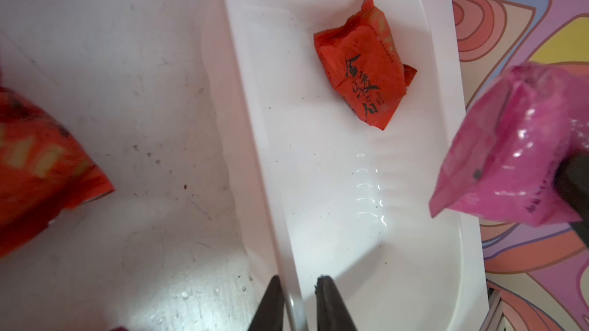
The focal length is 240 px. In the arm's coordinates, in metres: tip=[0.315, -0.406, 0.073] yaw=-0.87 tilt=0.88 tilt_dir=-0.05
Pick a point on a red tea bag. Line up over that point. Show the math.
Red tea bag: pixel (367, 73)
Where the gripper would land: (238, 258)
Gap right in the image: about 0.092 m
Gap up in the image: about 0.124 m
Image right, in the arm's axes = (cos(yaw), sin(yaw)) = (cos(-0.87), sin(-0.87)) = (0.645, -0.764)
Image up, in the arm's axes = (-sin(yaw), cos(yaw)) = (0.764, 0.645)
Move = gap right * image right + gap up * image up = 0.092 * (0.645, -0.764) + 0.124 * (0.764, 0.645) = (0.154, 0.010) m
Goal = tip + move = (0.315, -0.406) + (0.154, 0.010) = (0.469, -0.396) m
Length of the move = sqrt(0.154^2 + 0.010^2) = 0.154 m
Lined up before moving (within 0.02 m)? 0.154 >= 0.02, so no
